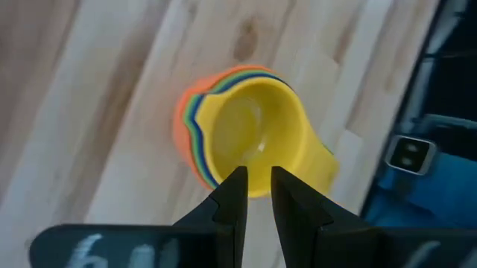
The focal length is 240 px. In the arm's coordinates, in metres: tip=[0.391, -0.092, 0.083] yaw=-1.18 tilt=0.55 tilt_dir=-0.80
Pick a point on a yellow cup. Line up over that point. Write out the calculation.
Yellow cup: at (253, 138)
Going straight down, the gripper lands at: (193, 144)
Error right in the picture ≈ 0.037 m
Error up in the picture ≈ 0.006 m
Picture right, in the arm's axes = (cos(yaw), sin(yaw)) = (cos(-1.18), sin(-1.18)) = (0.381, -0.925)
Picture up, in the arm's axes = (-sin(yaw), cos(yaw)) = (0.925, 0.381)
Move = error right × picture right + error up × picture up = 0.037 × (0.381, -0.925) + 0.006 × (0.925, 0.381) = (0.020, -0.032) m
Target = tip + move = (0.391, -0.092) + (0.020, -0.032) = (0.411, -0.124) m
Length of the move = √(0.020² + (-0.032)²) = 0.038 m
Lined up before the move (within 0.02 m)? 0.038 ≥ 0.02, so no
